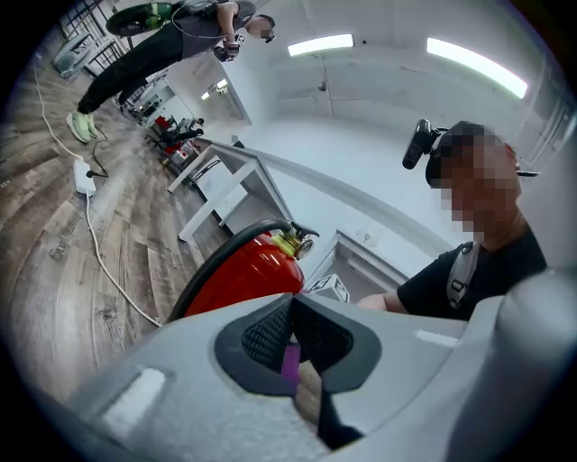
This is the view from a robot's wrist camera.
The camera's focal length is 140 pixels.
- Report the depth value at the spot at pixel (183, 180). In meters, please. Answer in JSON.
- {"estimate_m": 2.08}
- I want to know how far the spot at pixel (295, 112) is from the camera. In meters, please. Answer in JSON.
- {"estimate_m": 2.70}
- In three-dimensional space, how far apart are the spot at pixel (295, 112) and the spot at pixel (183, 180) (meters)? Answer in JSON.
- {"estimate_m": 2.92}
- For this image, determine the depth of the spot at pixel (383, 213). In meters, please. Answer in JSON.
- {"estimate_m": 1.32}
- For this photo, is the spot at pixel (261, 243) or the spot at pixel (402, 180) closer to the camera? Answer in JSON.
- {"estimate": "spot at pixel (261, 243)"}
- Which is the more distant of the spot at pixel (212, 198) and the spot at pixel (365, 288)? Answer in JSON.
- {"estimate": "spot at pixel (365, 288)"}
